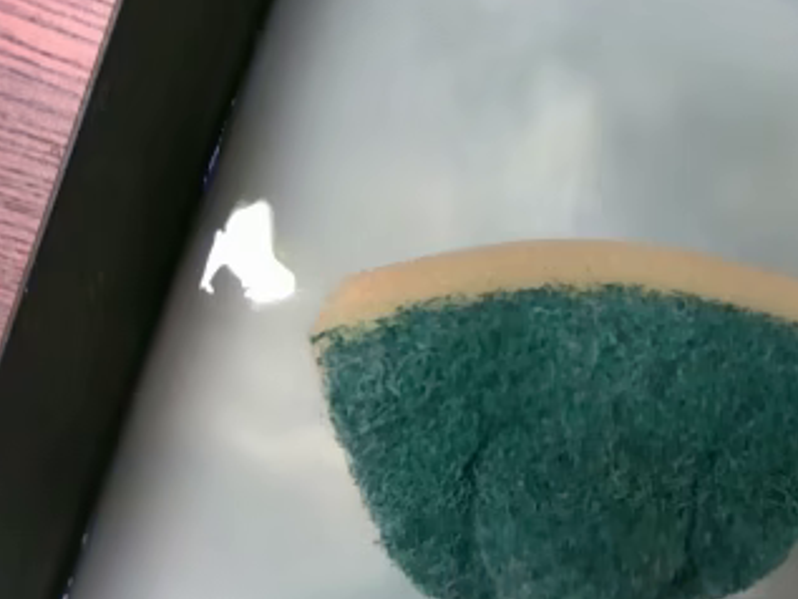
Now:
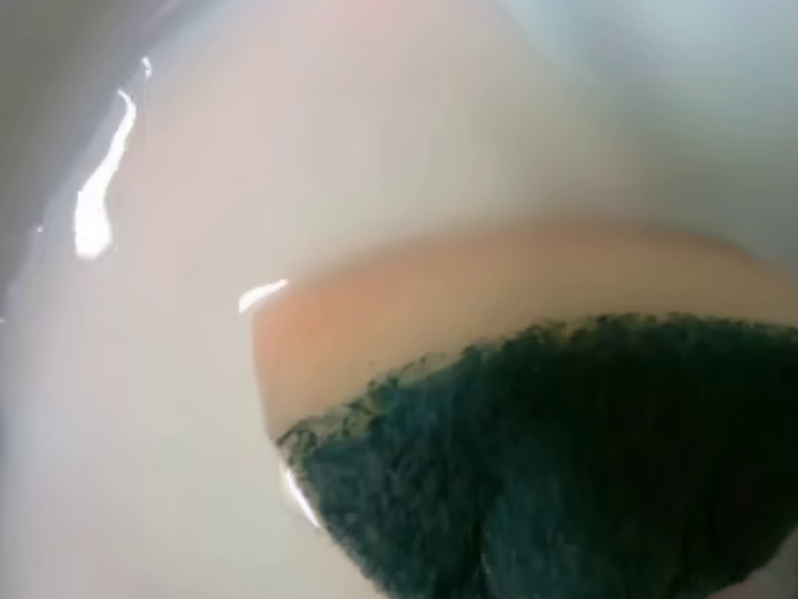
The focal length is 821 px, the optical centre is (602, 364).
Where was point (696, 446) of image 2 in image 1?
moved
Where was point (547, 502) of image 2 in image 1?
moved
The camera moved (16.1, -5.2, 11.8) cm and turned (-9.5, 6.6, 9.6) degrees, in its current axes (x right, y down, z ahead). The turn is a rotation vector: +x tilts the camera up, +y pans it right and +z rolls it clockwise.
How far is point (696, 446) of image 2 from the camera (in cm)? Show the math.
Same point in image 1: it moved, so can't triangulate
Estimated depth ~ 7.7 cm
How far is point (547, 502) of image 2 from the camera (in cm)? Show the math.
Same point in image 1: it moved, so can't triangulate
Estimated depth ~ 7.3 cm
